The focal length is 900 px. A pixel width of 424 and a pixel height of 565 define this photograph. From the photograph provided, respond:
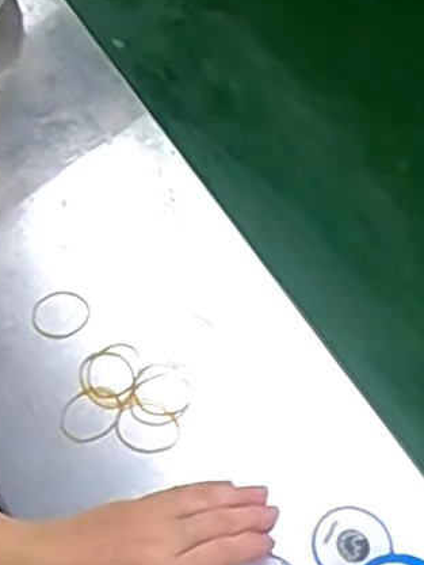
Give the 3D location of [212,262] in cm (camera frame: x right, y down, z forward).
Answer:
(0.0, -1.4, 63.5)

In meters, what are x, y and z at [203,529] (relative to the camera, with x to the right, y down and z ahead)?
(-0.005, 0.134, 0.484)

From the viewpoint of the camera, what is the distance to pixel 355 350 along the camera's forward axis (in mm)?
633

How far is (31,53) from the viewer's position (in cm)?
71.6

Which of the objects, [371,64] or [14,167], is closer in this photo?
[14,167]

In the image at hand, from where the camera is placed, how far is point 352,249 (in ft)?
2.289

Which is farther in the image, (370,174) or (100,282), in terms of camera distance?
(370,174)

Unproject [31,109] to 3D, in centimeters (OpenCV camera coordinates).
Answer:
(-13.6, -13.0, 68.0)

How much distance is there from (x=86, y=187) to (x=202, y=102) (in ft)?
0.445

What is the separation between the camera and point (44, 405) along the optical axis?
552mm

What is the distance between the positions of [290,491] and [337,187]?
0.275m

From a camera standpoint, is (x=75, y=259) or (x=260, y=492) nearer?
(x=260, y=492)

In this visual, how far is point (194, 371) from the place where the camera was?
57.8 centimetres

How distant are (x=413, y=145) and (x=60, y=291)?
329 mm

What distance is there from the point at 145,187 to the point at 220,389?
16.7 centimetres

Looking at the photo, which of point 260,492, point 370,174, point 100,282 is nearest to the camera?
point 260,492

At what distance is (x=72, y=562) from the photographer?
1.509 feet

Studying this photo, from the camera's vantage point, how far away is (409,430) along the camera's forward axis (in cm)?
59.7

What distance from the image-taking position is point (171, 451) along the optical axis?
54.8 centimetres

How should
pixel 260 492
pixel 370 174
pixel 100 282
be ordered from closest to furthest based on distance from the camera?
pixel 260 492 < pixel 100 282 < pixel 370 174

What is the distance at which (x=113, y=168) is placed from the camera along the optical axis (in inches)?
26.11

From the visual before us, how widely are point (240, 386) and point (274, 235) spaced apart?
0.153m

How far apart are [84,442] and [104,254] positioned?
0.137 meters
